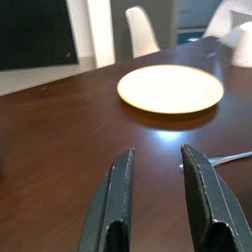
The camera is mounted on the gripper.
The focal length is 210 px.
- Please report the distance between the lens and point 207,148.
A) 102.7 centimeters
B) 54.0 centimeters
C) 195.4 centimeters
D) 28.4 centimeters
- D) 28.4 centimeters
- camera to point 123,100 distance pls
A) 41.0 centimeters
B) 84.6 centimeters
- A) 41.0 centimeters
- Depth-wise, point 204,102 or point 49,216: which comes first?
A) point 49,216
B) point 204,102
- A) point 49,216
